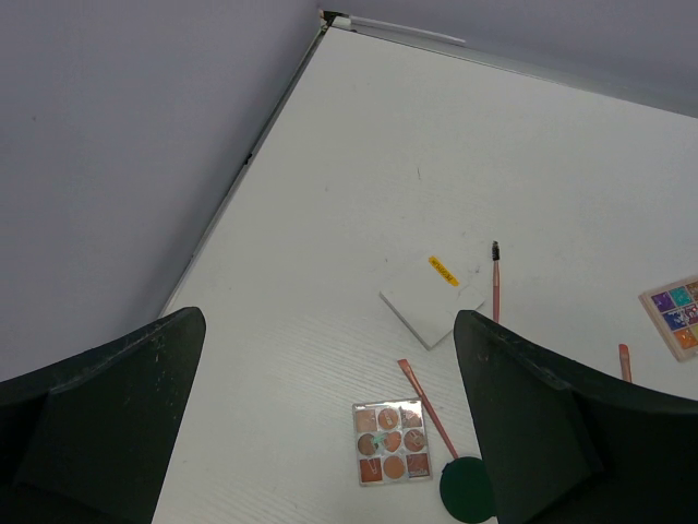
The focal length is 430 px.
Relative to the camera, the green disc near (467, 489) sits at a depth of 364 millimetres.
The white card near (433, 298) appears at a camera distance of 425 millimetres.
The orange palette near (390, 441) appears at a camera distance of 381 millimetres.
The vector from the orange palette near (390, 441) to the green disc near (467, 489) has a length of 75 millimetres.
As the crow flies, the surface at (242, 393) to the white card near (433, 298) is 208 millimetres.
From the viewpoint, the surface at (285, 185) is farther than the surface at (640, 338) by approximately 93 millimetres.
